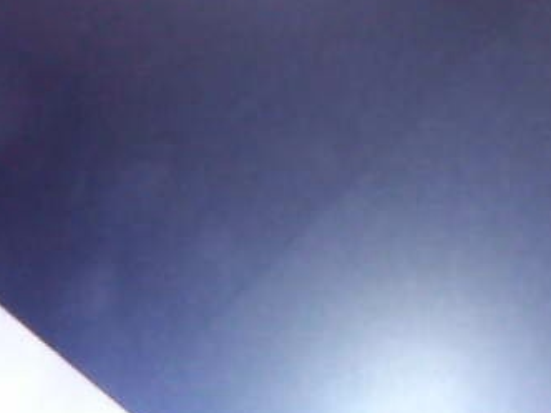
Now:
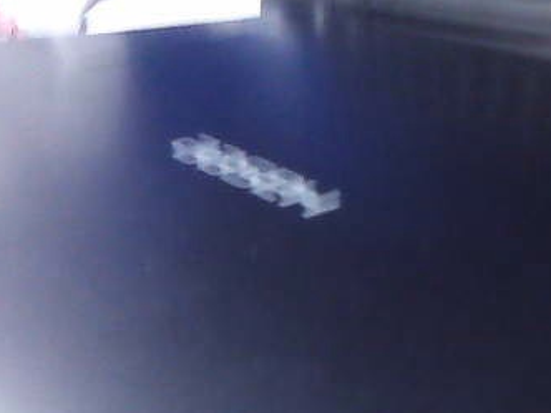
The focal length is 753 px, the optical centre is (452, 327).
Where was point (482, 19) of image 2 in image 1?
out of view
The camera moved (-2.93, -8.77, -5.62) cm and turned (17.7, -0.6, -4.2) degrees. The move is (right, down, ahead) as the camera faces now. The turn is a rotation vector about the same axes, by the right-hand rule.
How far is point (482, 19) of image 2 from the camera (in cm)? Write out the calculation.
In image 1: out of view, so can't triangulate
Depth by eye: about 31.8 cm
